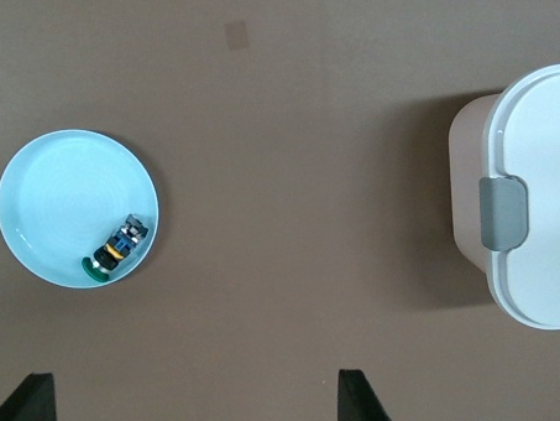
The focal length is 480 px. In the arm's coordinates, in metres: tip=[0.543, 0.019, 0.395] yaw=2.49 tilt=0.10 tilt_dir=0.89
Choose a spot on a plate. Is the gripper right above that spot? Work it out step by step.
Plate: pixel (71, 187)
Going straight down, the gripper lands at: (222, 187)
Error right in the picture: about -0.177 m
Error up in the picture: about 0.003 m
Picture right, in the arm's axes = (cos(yaw), sin(yaw)) = (cos(2.49), sin(2.49)) = (-0.795, 0.606)
Picture up, in the arm's axes = (-sin(yaw), cos(yaw)) = (-0.606, -0.795)
Move = error right * picture right + error up * picture up = -0.177 * (-0.795, 0.606) + 0.003 * (-0.606, -0.795) = (0.139, -0.110) m
New position = tip + move = (0.543, 0.019) + (0.139, -0.110) = (0.682, -0.091) m
Distance to move = sqrt(0.139^2 + (-0.110)^2) = 0.177 m
Lined up (within 0.02 m)? 0.177 >= 0.02, so no
